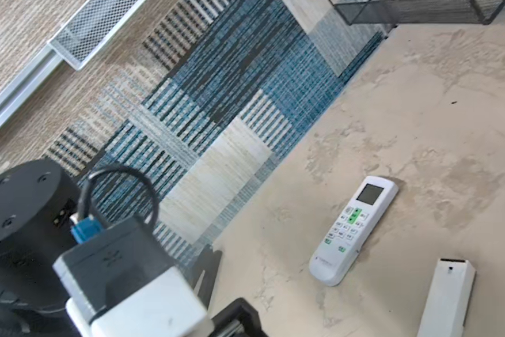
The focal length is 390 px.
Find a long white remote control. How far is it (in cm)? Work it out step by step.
Pixel: (333, 258)
Edge pixels: (319, 280), (383, 178)
Size in pixels = sqrt((383 - 319)**2 + (280 - 178)**2) = 120 px
True size ~ 14.8 cm
Distance = focal length * true size / size in pixels = 390 * 14.8 / 120 = 48.1 cm
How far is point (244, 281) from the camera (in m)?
0.610
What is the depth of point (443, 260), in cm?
37.0
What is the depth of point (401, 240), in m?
0.448
